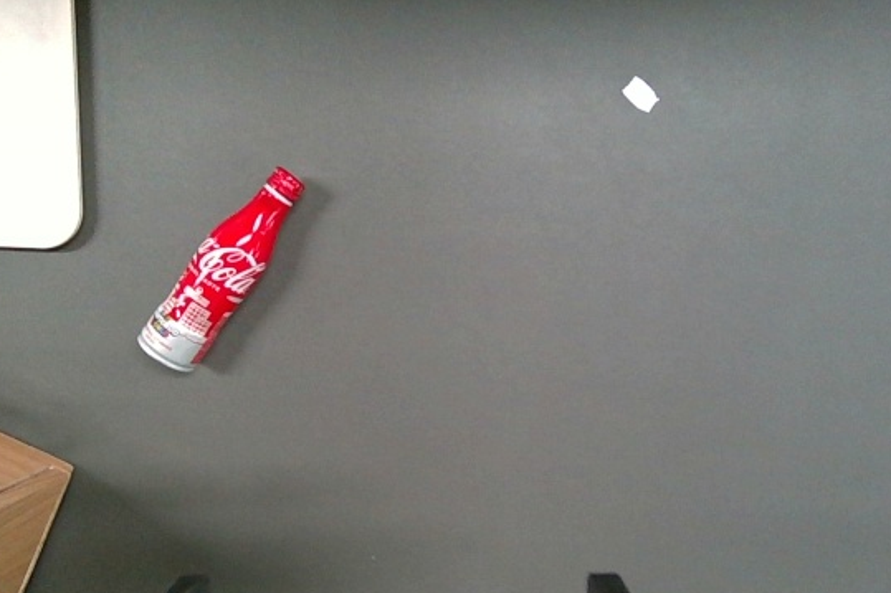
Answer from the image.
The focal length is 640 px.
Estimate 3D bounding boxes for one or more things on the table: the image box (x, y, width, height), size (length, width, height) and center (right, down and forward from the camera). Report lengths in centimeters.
red coca-cola bottle: [137, 167, 167, 205], [18.8, 5.0, 4.8], [-18.0, -2.2, 53.7] cm

